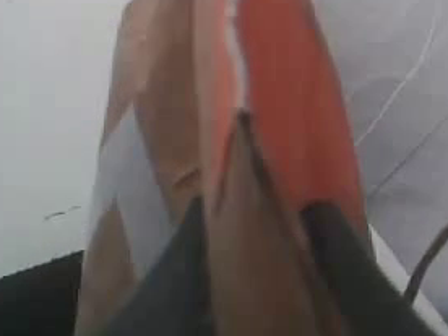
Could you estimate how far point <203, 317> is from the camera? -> 0.088 m
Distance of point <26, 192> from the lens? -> 0.579 m
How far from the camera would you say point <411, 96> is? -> 0.769 m
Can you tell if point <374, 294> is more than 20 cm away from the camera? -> no
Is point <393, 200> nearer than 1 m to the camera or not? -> yes
